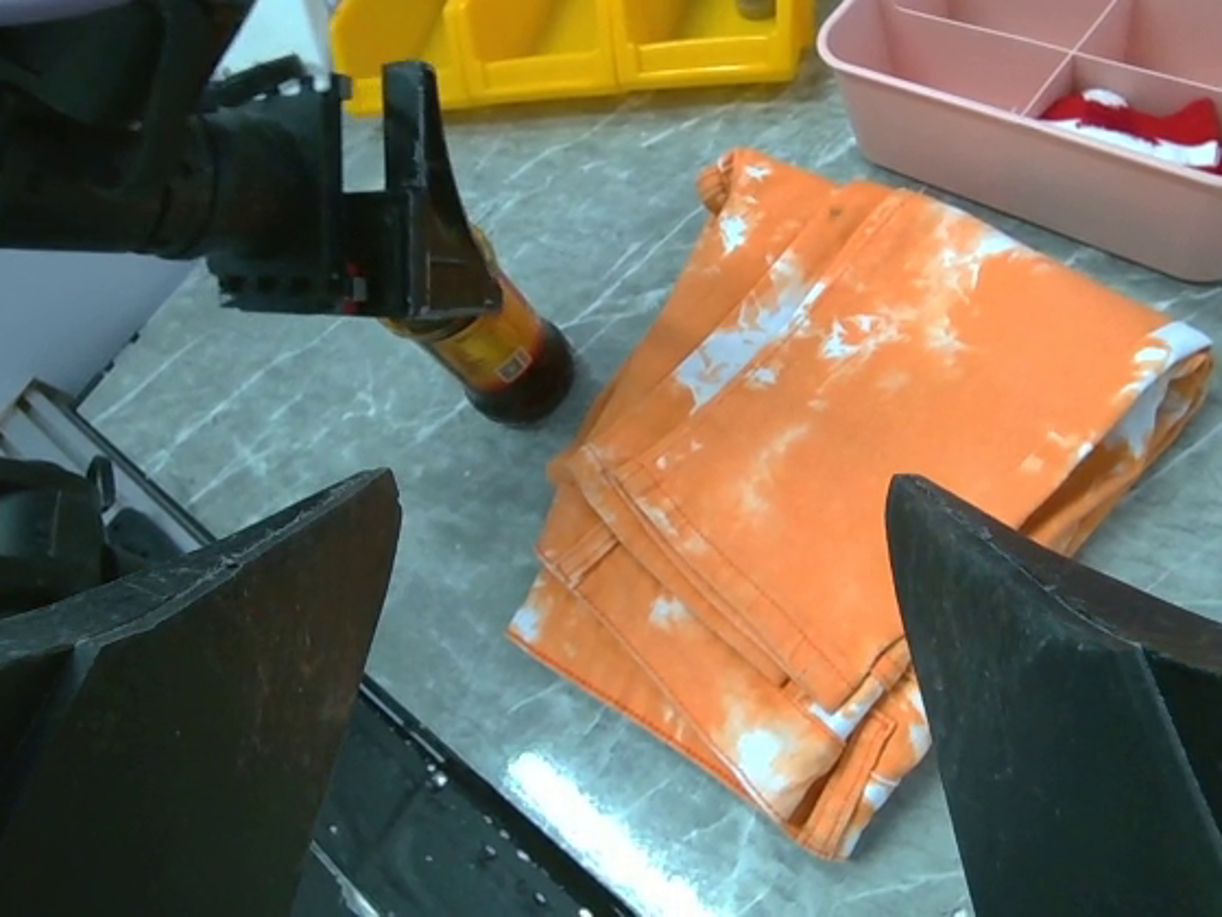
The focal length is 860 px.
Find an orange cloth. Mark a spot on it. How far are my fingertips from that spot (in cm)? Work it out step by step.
Where the fingertips would meet: at (635, 496), depth ≈ 14.9 cm
Orange cloth: at (852, 337), depth ≈ 42.0 cm
Ahead = object depth - fingertip depth = 42.0 - 14.9 = 27.1 cm
Right of the fingertips ≈ 9.6 cm
Down from the fingertips ≈ -4.4 cm
Total distance = sqrt(ahead^2 + right^2 + down^2) = sqrt(27.1^2 + 9.6^2 + (-4.4)^2) = 29.1 cm
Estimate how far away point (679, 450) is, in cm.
41.4
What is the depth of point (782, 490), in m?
0.39
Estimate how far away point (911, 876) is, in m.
0.33
